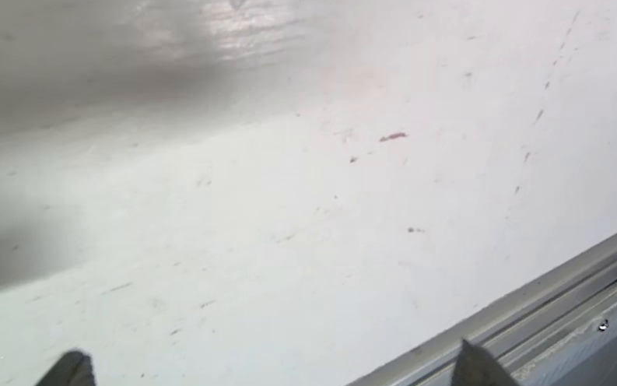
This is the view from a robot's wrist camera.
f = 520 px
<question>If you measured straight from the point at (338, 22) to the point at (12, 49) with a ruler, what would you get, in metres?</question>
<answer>Approximately 0.063 meters.</answer>
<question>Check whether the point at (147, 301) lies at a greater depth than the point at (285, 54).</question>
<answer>Yes.</answer>
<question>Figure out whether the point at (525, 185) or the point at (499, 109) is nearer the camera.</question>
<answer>The point at (499, 109) is closest.</answer>
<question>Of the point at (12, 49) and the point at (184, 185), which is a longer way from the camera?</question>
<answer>The point at (184, 185) is more distant.</answer>
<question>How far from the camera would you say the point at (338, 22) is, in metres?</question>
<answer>0.108 meters from the camera.</answer>
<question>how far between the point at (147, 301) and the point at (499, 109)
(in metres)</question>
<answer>About 0.115 meters.</answer>
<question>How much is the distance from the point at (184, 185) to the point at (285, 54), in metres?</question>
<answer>Straight line: 0.034 meters.</answer>
